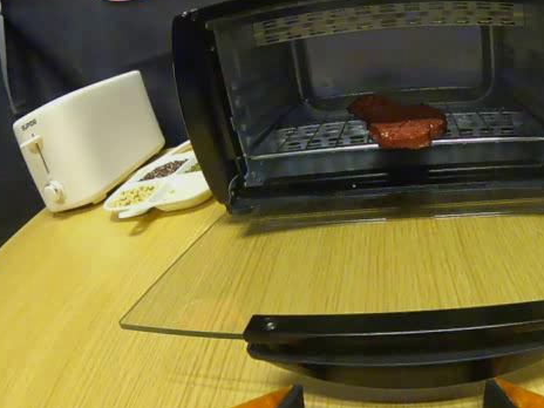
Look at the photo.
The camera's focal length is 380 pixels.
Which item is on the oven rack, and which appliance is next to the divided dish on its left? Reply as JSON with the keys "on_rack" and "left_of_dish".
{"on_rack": "reddish-brown piece that looks like meat", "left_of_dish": "white toaster"}
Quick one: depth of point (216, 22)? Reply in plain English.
23.2 cm.
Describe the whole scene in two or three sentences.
A black toaster oven stands on a light wooden table with its glass door open, and a reddish-brown piece that looks like meat rests on the rack inside. To the left are a white toaster and a white divided dish holding small bits of food or seasoning. Orange-tipped gripper fingers show at the bottom edge.
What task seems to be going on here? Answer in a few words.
Putting meat in or taking it out of a toaster oven
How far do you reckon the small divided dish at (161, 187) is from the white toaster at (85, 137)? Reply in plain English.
approx 14.0 cm
